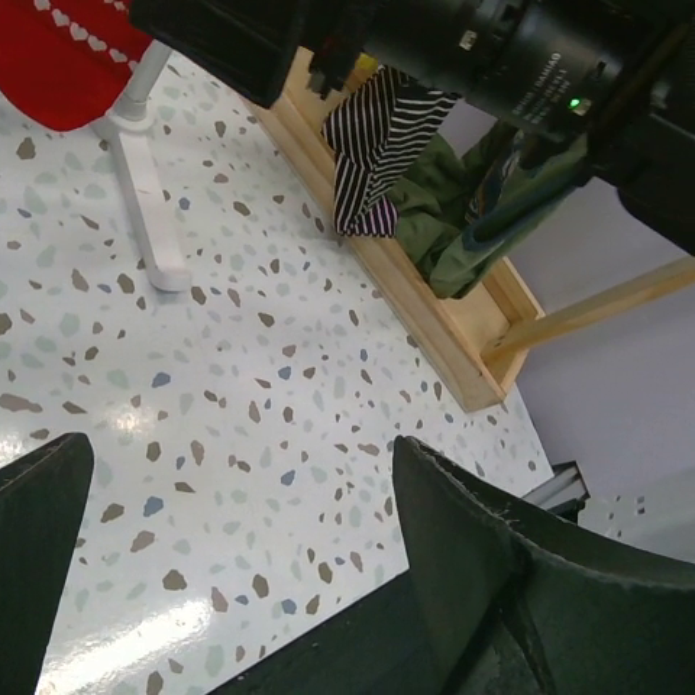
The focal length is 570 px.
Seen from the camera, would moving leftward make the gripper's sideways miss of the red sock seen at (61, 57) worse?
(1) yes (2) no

2

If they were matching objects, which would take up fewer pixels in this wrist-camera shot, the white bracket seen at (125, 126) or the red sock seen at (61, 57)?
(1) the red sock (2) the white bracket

2

